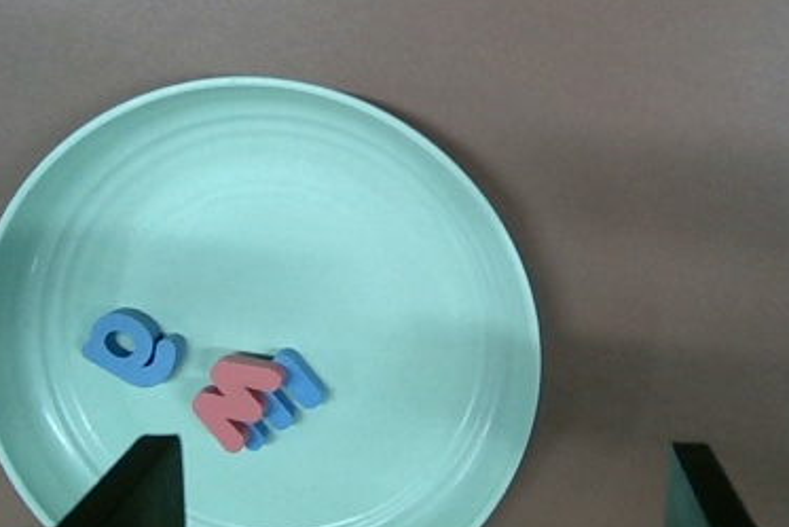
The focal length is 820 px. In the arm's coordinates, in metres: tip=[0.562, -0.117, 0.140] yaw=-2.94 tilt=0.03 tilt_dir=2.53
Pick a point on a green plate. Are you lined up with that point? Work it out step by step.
Green plate: pixel (432, 269)
Going straight down, the gripper lands at: (444, 300)
Error right in the picture: about -0.004 m
Error up in the picture: about 0.012 m
Picture right, in the arm's axes = (cos(yaw), sin(yaw)) = (cos(-2.94), sin(-2.94)) = (-0.980, -0.200)
Picture up, in the arm's axes = (-sin(yaw), cos(yaw)) = (0.200, -0.980)
Move = error right * picture right + error up * picture up = -0.004 * (-0.980, -0.200) + 0.012 * (0.200, -0.980) = (0.006, -0.011) m
New position = tip + move = (0.562, -0.117) + (0.006, -0.011) = (0.568, -0.128) m
Length of the move = sqrt(0.006^2 + (-0.011)^2) = 0.013 m
Lined up (within 0.02 m)? 0.013 < 0.02, so yes
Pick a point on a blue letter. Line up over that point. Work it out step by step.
Blue letter: pixel (295, 386)
Going straight down, the gripper lands at: (444, 300)
Error right in the picture: about -0.055 m
Error up in the picture: about -0.031 m
Picture right, in the arm's axes = (cos(yaw), sin(yaw)) = (cos(-2.94), sin(-2.94)) = (-0.980, -0.200)
Picture up, in the arm's axes = (-sin(yaw), cos(yaw)) = (0.200, -0.980)
Move = error right * picture right + error up * picture up = -0.055 * (-0.980, -0.200) + (-0.031) * (0.200, -0.980) = (0.048, 0.041) m
New position = tip + move = (0.562, -0.117) + (0.048, 0.041) = (0.610, -0.076) m
Length of the move = sqrt(0.048^2 + 0.041^2) = 0.063 m
Lined up to begin with (within 0.02 m)? 0.063 >= 0.02, so no
